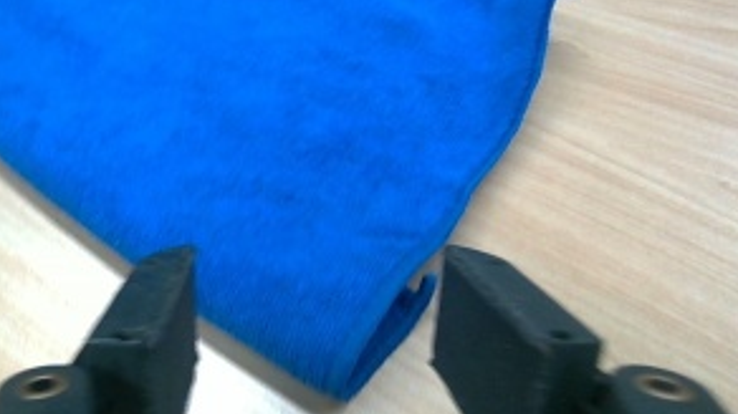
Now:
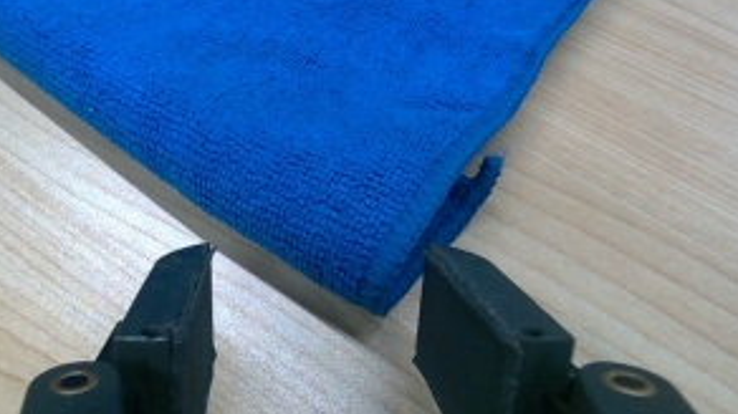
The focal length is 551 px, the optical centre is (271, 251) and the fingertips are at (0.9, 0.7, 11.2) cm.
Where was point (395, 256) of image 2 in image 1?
[350, 355]
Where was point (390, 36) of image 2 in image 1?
[352, 176]
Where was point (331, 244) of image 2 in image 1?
[303, 346]
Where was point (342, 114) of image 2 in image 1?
[311, 244]
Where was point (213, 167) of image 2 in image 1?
[212, 288]
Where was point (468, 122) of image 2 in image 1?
[409, 248]
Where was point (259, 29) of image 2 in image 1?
[249, 172]
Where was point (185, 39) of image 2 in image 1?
[191, 183]
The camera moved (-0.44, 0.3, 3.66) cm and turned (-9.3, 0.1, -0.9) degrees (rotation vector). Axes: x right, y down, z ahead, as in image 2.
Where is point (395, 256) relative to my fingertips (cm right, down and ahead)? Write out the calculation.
Match in image 1: (350, 355)
Lens distortion: small
With the camera's turn undone = (350, 355) rotated by (9.3, -0.1, 0.9) degrees = (347, 266)
Parallax in x = 347 − 395 = -48 px
Pixels from centre = 347 − 271 = 76 px
Depth = (focal length × move right − pixels from centre × move ahead) / parallax = (551 × (-0.44) − 76 × 3.66) / (-48) = (-242.44 − 278.16) / (-48) = -520.6 / (-48) = 10.8 cm
Right of the camera = (x − centre x) × depth / focal length = (395 − 271) × 10.8 / 551 = 2.4 cm
Down from the camera = (y − centre y) × depth / focal length = (256 − 251) × 10.8 / 551 = 0.1 cm
Offset = (right, down, depth) − fingertips = (2.4, 0.1, 10.8) − (0.9, 0.7, 11.2) = (1.5, -0.6, -0.4) cm
Between the fingers? yes
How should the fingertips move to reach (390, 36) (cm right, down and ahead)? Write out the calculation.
Match in image 1: (352, 176)
Lens distortion: small
With the camera's turn undone = (352, 176) rotated by (9.3, -0.1, 0.9) degrees = (356, 83)
Parallax in y = 83 − 36 = 47 px
Pixels from centre = 83 − 251 = -168 px
Depth = (focal length × move down − pixels from centre × move ahead) / parallax = (551 × 0.3 − (-168) × 3.66) / 47 = (165.3 − (-614.88)) / 47 = 780.18 / 47 = 16.6 cm
Right of the camera = (x − centre x) × depth / focal length = (390 − 271) × 16.6 / 551 = 3.6 cm
Down from the camera = (y − centre y) × depth / focal length = (36 − 251) × 16.6 / 551 = -6.5 cm
Offset = (right, down, depth) − fingertips = (3.6, -6.5, 16.6) − (0.9, 0.7, 11.2) = (2.7, -7.2, 5.4) cm
Between the fingers? no
